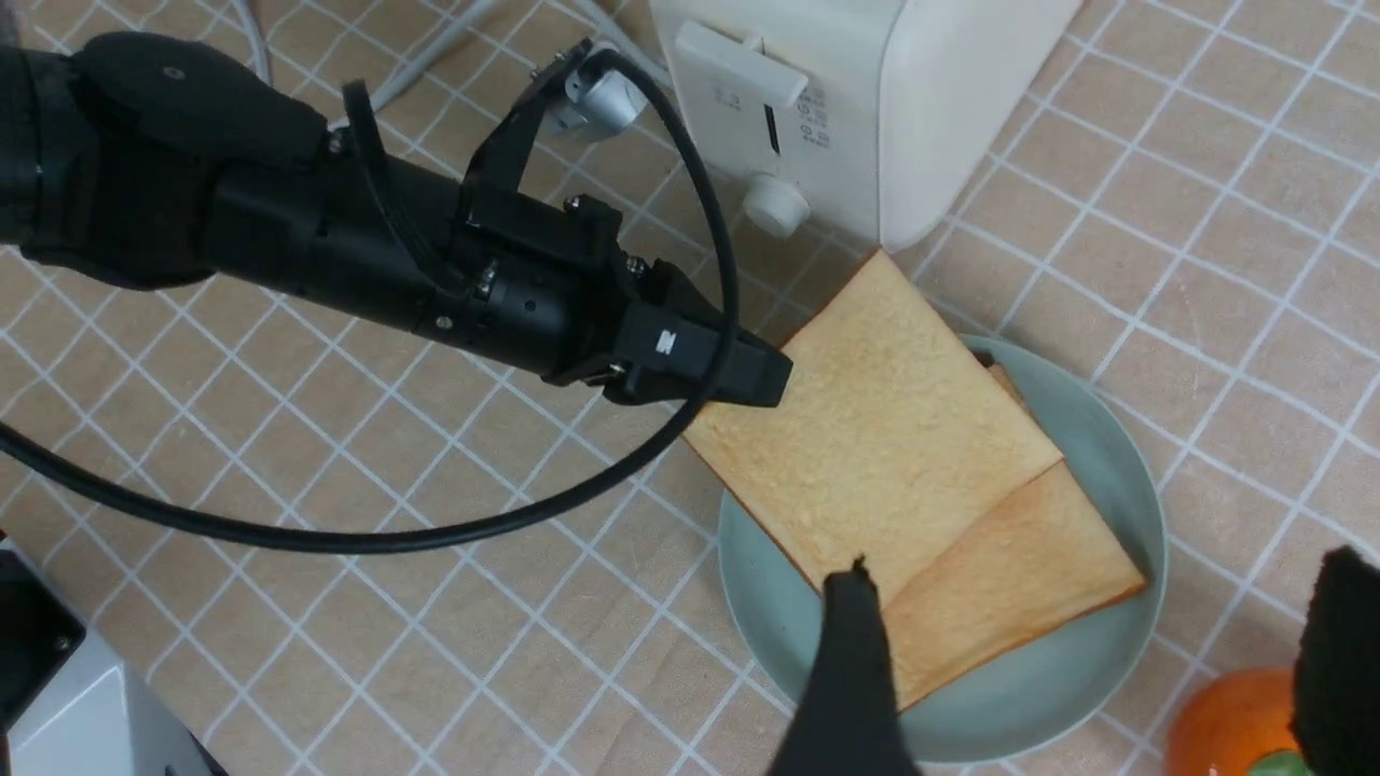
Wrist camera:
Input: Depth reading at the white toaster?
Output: 372 mm
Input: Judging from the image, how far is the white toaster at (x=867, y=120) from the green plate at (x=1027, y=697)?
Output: 242 mm
